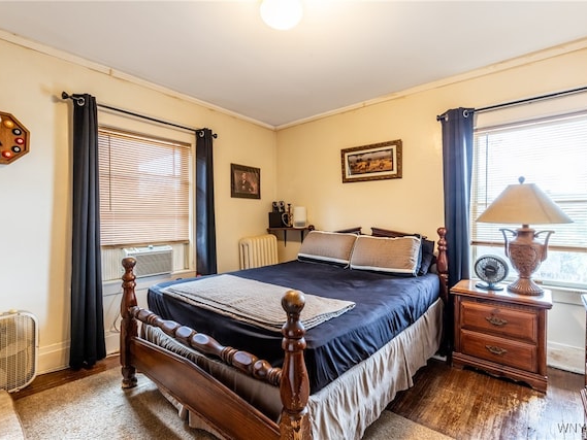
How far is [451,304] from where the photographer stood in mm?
2578

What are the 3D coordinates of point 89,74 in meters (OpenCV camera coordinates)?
(-1.74, -1.23, 2.42)

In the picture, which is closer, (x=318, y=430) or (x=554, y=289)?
(x=318, y=430)

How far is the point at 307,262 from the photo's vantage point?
319cm

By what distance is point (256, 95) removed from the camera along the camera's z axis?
3115 millimetres

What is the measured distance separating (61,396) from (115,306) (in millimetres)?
816

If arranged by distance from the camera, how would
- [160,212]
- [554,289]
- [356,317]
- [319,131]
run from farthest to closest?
1. [319,131]
2. [160,212]
3. [554,289]
4. [356,317]

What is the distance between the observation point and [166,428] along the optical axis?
1632mm

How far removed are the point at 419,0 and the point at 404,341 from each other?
2.13m

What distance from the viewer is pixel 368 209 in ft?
11.0

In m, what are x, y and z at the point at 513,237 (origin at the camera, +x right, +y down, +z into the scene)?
(1.72, 0.14, 2.31)

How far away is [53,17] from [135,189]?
1.38 m

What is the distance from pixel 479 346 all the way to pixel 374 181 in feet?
5.99

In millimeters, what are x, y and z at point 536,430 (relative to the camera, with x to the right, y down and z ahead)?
(1351, 1169, 1637)

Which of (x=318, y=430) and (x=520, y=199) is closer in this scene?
(x=318, y=430)

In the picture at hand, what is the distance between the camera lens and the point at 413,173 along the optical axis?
9.92 ft

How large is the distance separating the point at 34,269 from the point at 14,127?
1.05 meters

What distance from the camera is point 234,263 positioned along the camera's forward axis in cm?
368

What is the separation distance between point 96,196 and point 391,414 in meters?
2.67

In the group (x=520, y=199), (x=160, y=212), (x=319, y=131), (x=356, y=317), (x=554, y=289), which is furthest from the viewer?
(x=319, y=131)

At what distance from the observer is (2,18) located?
1.88 metres

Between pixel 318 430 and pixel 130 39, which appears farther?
pixel 130 39

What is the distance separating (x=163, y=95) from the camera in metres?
2.93
